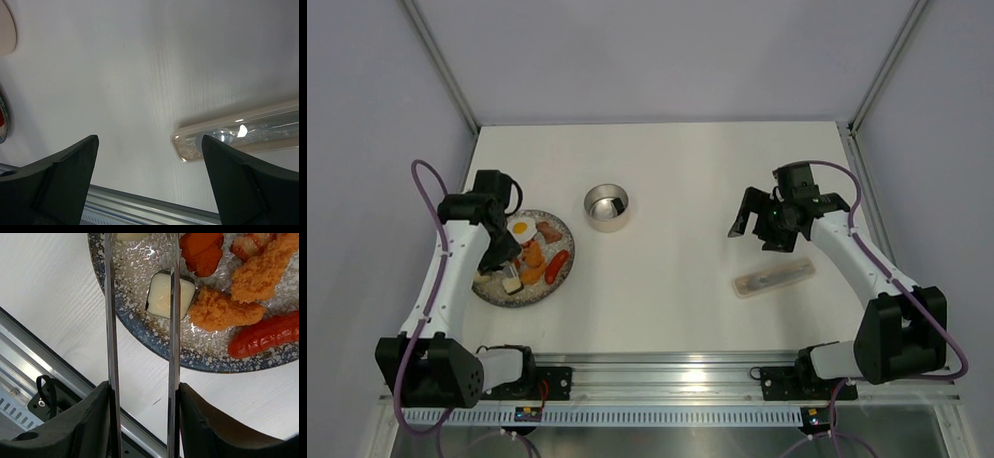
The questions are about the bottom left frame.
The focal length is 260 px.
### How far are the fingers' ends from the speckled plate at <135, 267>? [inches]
~6.2 in.

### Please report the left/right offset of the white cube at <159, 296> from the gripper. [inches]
Right 0.4 in.

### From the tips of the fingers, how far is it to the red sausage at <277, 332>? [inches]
~6.2 in.

